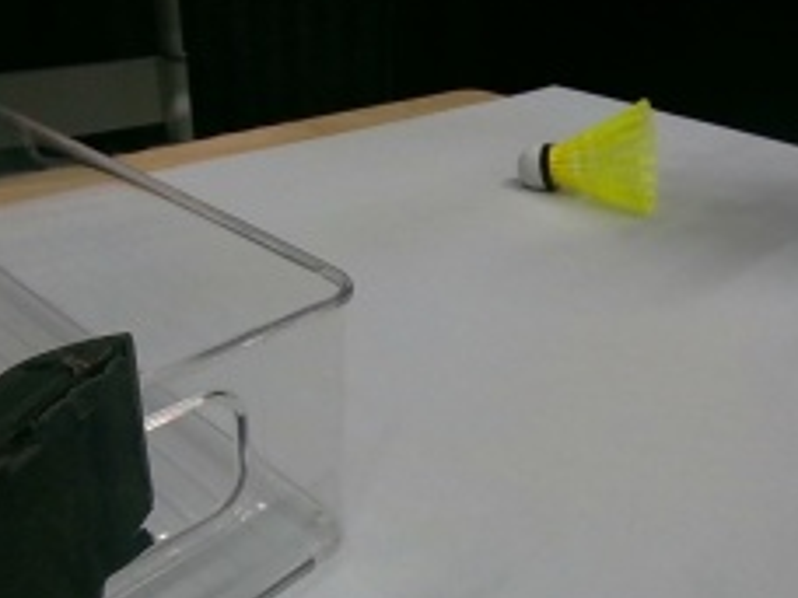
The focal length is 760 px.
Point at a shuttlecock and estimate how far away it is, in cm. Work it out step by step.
Location: (600, 162)
Endpoints: (519, 157), (656, 157)
Size in pixels = 656 − 519 = 137 px
Physical size ≈ 8.2 cm
Depth = focal length × physical size ÷ size in pixels = 760 × 8.2 ÷ 137 = 45.5 cm
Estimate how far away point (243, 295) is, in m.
0.201
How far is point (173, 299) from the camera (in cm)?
22.8
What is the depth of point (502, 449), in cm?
25.0
